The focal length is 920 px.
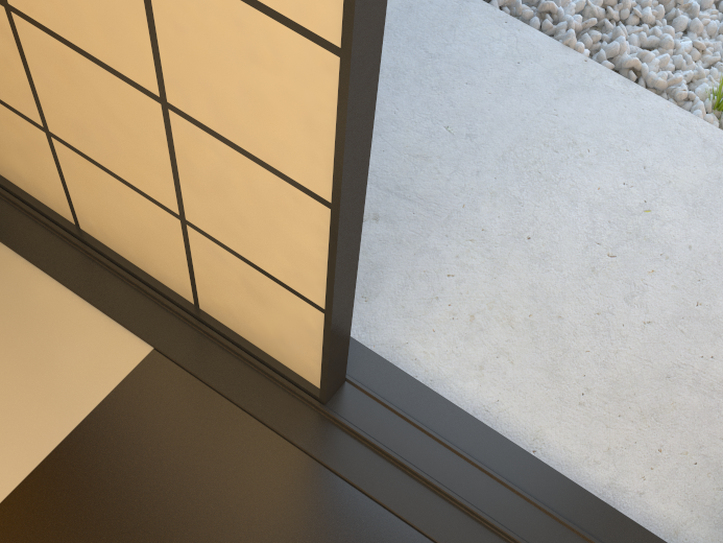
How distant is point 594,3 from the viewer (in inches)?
102

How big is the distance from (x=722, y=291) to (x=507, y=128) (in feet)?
2.12

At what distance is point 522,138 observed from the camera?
2.29m

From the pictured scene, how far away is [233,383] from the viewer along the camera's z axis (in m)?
1.70

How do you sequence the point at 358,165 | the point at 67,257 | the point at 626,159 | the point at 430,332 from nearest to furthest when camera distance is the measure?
1. the point at 358,165
2. the point at 67,257
3. the point at 430,332
4. the point at 626,159

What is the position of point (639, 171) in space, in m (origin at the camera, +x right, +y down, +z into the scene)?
(0.67, -0.24, 2.26)

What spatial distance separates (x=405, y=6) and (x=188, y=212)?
1.24m

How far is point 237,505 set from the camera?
1565 mm

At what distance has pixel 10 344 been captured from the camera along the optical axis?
1719mm

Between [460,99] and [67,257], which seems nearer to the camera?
[67,257]

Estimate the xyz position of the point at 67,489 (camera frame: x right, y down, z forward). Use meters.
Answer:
(-0.51, 0.37, 1.56)

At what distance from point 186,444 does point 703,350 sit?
44.1 inches

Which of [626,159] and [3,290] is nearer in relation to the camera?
[3,290]

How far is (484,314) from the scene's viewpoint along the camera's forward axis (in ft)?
6.52

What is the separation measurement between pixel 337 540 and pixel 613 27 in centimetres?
169

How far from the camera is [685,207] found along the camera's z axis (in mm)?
2204

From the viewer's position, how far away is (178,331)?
175 centimetres

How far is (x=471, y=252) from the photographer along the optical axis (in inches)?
82.0

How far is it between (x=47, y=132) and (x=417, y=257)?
814mm

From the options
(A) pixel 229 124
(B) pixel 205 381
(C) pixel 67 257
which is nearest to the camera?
(A) pixel 229 124

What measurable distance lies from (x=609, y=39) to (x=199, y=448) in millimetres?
1614

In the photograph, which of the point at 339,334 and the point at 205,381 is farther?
the point at 205,381

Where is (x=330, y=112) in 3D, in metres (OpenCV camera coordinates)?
(-0.04, -0.19, 1.12)
